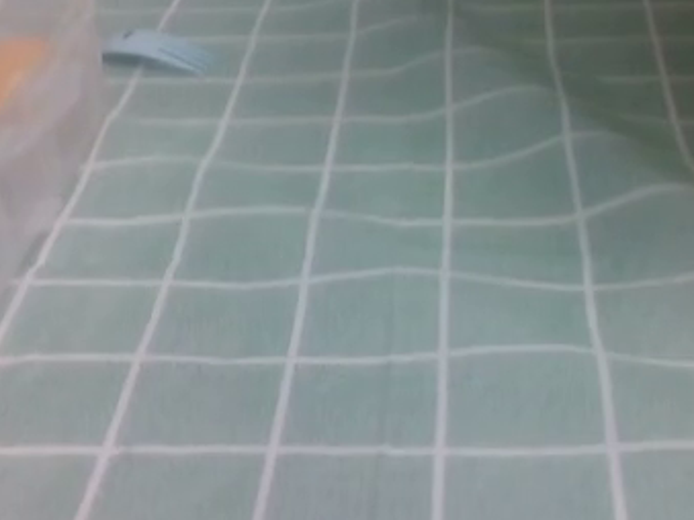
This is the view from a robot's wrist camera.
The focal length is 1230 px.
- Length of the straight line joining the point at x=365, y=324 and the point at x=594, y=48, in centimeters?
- 21.5 cm.
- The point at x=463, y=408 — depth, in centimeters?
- 35.7 cm.
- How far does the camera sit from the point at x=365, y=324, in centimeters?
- 39.2 cm.
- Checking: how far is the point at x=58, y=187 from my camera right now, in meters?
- 0.455 m.
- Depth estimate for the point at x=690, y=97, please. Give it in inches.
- 19.7 in.
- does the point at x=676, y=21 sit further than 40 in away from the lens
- No.
